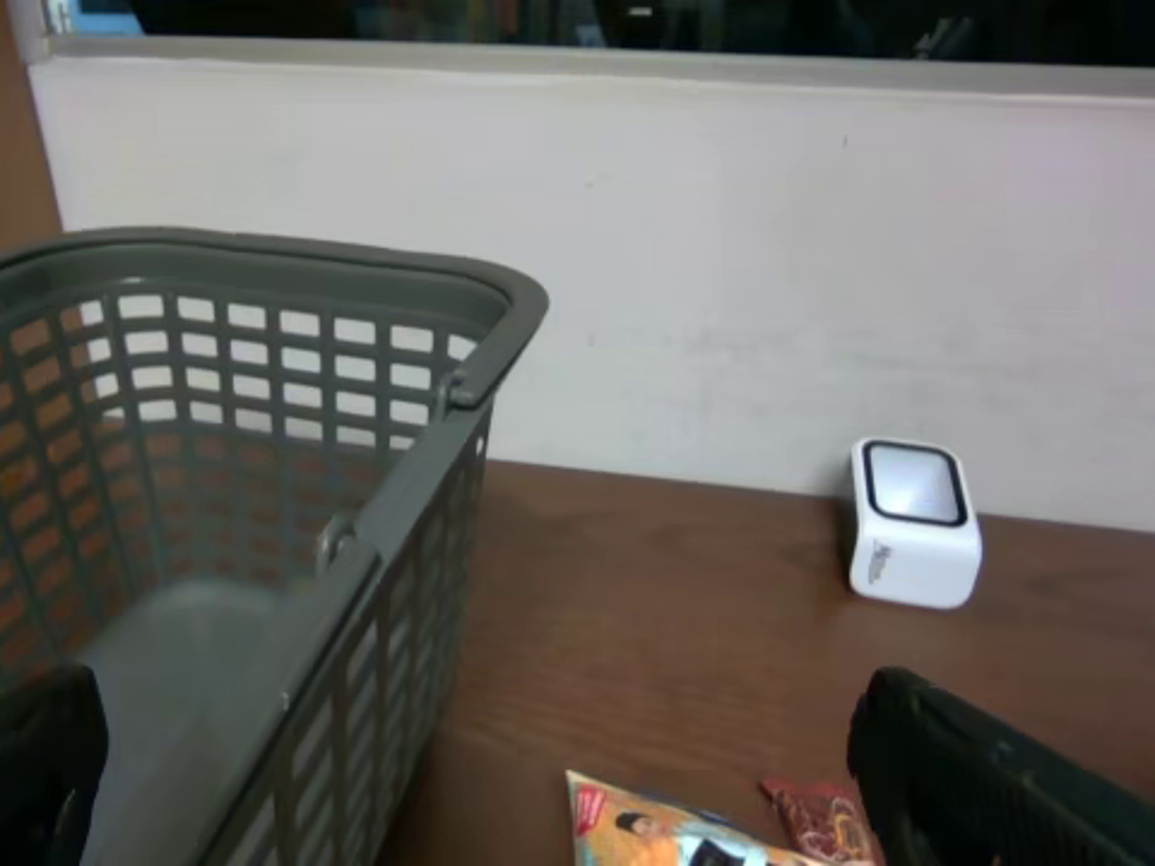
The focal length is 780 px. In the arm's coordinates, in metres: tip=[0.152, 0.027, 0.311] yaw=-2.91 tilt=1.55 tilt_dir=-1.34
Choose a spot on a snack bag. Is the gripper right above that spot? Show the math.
Snack bag: at (636, 831)
Going straight down, the gripper lands: below the picture
Gap right in the picture ≈ 0.086 m
Gap up in the picture ≈ 0.171 m
Picture right, in the arm's axes = (cos(yaw), sin(yaw)) = (cos(-2.91), sin(-2.91)) = (-0.973, -0.230)
Picture up, in the arm's axes = (-sin(yaw), cos(yaw)) = (0.230, -0.973)
Move = gap right × picture right + gap up × picture up = 0.086 × (-0.973, -0.230) + 0.171 × (0.230, -0.973) = (-0.044, -0.186) m
Target = tip + move = (0.152, 0.027) + (-0.044, -0.186) = (0.108, -0.159) m
Distance to move = √((-0.044)² + (-0.186)²) = 0.191 m
Lined up (within 0.02 m)? 0.191 ≥ 0.02, so no
